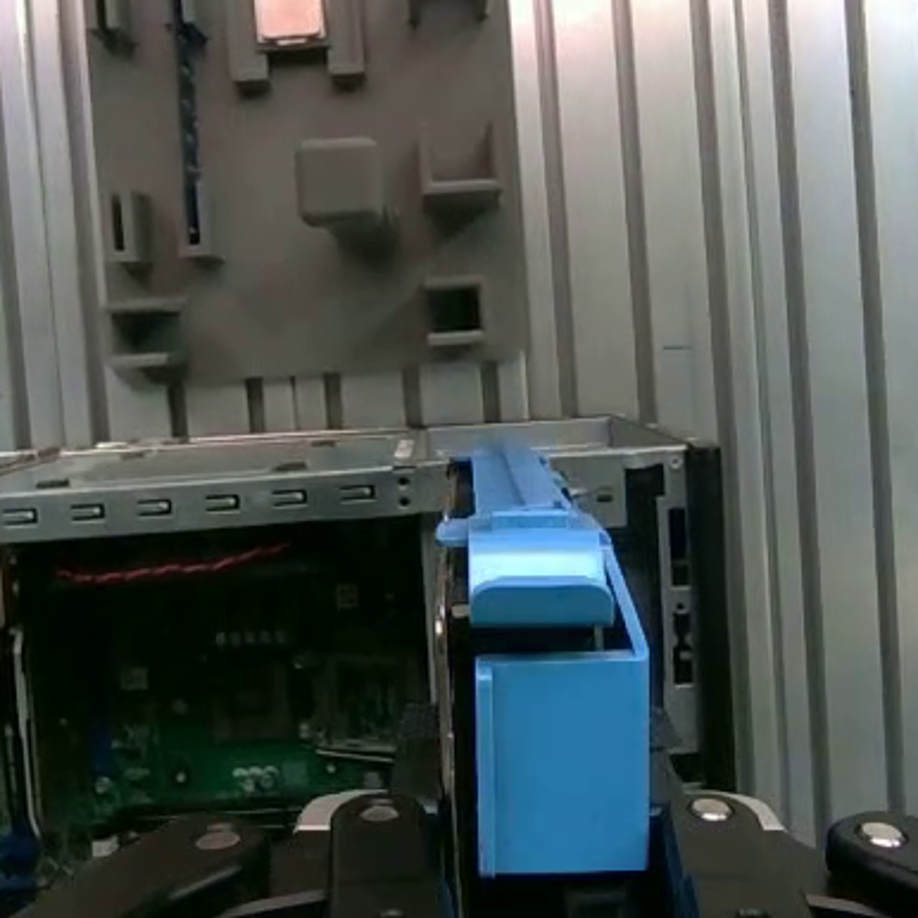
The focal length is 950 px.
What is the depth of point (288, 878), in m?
0.105
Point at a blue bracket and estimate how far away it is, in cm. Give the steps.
Position in the image: (560, 714)
Endpoints: (474, 670), (646, 648)
Apparent span = √((646 − 474)² + (670 − 648)²) = 173 px
True span ≈ 2.1 cm
Depth = focal length × true span / apparent span = 950 × 2.1 / 173 = 11.5 cm
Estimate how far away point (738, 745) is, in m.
0.494
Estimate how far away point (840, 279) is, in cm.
48.6
